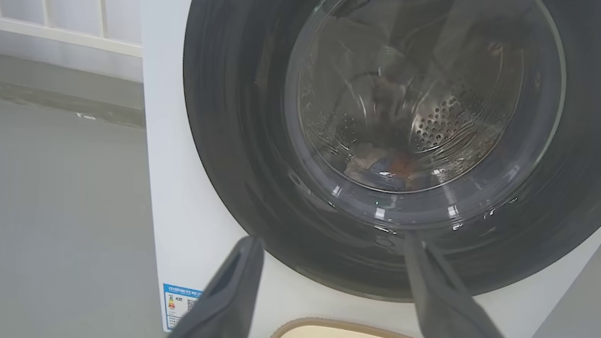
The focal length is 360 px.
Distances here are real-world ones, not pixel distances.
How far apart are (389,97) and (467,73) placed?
0.085 meters

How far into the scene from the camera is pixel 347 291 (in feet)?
1.417

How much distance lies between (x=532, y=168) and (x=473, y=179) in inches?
2.63

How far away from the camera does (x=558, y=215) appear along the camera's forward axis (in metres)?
0.350

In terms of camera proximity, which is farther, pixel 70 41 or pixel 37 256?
pixel 70 41

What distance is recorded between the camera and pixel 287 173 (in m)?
0.398

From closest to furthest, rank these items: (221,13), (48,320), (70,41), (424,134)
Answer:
1. (221,13)
2. (424,134)
3. (48,320)
4. (70,41)

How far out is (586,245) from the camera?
40.6 cm

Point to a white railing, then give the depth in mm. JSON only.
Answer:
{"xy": [22, 23], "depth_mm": 1099}

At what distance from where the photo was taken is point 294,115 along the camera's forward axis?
15.46 inches

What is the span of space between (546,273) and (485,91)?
0.265m

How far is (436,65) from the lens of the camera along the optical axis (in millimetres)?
363

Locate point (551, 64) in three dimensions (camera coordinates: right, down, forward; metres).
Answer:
(0.242, -0.102, 0.318)

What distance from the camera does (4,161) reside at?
0.924 metres

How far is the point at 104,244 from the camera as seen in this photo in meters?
0.741

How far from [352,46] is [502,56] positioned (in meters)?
0.152

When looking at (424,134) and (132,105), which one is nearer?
(424,134)

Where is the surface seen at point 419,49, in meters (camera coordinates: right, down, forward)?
(0.123, -0.123, 0.358)
